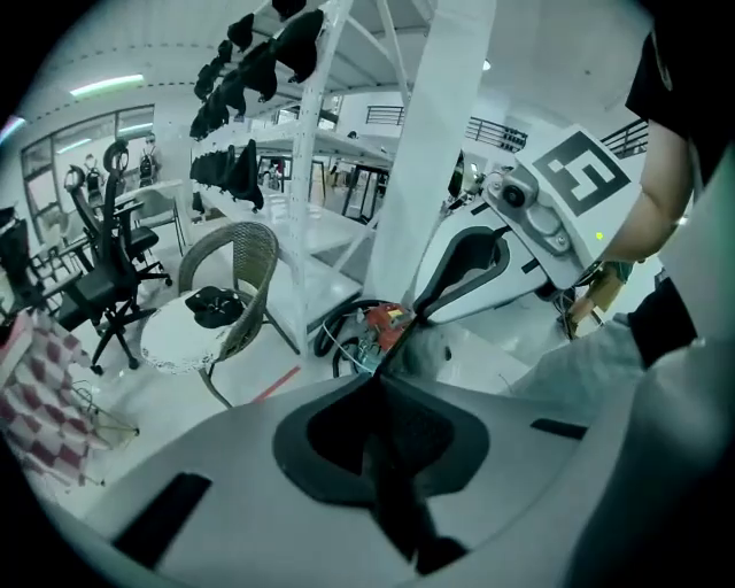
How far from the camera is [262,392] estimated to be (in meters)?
0.678

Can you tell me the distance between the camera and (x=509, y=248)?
0.115 m

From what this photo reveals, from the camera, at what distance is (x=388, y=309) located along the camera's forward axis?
73.6 cm

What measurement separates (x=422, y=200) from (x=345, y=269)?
2.614ft

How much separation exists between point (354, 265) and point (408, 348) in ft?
3.836

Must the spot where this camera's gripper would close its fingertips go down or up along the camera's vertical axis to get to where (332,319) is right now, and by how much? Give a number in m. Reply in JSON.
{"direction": "down", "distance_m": 0.093}

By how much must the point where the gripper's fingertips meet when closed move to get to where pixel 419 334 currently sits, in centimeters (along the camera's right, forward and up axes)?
(3.7, 3.9, 1.2)

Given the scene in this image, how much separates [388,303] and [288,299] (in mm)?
596

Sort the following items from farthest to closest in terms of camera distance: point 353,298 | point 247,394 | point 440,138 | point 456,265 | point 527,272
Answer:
point 353,298 > point 247,394 > point 440,138 > point 456,265 > point 527,272

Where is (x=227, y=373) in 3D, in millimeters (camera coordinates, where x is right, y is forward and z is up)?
(-717, 680, -432)

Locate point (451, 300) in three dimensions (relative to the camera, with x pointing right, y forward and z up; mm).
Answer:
(65, 128, -9)

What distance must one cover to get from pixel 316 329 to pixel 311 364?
0.656ft

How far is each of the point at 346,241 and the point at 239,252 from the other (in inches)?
19.13

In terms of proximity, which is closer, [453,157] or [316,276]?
[453,157]

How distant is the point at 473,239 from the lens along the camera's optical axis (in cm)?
13.6

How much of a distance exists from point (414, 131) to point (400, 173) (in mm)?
196

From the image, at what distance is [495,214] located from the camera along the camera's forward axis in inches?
4.91

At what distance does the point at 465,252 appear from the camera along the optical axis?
14.7 centimetres

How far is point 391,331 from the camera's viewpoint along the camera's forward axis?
65.1cm

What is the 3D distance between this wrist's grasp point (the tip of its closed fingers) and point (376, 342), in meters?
0.593

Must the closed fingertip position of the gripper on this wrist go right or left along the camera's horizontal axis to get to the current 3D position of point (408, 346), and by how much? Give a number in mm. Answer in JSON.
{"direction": "right", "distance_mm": 24}

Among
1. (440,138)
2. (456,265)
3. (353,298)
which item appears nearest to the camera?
(456,265)

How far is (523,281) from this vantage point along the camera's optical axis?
10.5 centimetres

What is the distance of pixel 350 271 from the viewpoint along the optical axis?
1.308 meters

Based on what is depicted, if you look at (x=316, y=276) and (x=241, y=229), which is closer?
(x=241, y=229)

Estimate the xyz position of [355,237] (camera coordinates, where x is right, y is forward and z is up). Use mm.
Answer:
(-70, 833, 257)

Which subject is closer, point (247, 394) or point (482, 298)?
point (482, 298)
